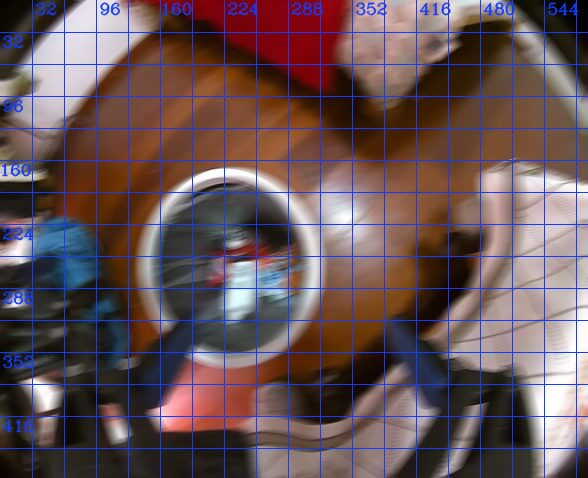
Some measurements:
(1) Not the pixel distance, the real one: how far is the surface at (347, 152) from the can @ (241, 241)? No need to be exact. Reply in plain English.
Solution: Around 0.33 m.
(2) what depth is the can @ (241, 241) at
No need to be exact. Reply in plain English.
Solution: 0.40 m, roughly.
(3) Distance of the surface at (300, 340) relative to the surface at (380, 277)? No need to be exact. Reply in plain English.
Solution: Roughly 0.23 m.
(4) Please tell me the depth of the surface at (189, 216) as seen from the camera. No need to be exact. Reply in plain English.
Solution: The depth is 0.31 m.
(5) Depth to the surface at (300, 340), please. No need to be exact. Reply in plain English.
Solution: About 0.49 m from the camera.
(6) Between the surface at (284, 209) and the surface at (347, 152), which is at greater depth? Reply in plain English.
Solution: The surface at (347, 152) is deeper.
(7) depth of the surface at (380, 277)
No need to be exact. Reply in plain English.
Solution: 0.48 m.
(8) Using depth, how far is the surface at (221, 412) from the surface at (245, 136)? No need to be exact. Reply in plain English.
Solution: My estimate is 0.77 m.
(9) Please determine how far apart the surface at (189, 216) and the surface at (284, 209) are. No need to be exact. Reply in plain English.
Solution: Straight line: 0.15 m.
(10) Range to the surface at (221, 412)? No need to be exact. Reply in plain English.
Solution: Somewhere near 0.50 m.
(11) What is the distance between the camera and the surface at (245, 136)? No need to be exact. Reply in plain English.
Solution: 0.55 m or so.
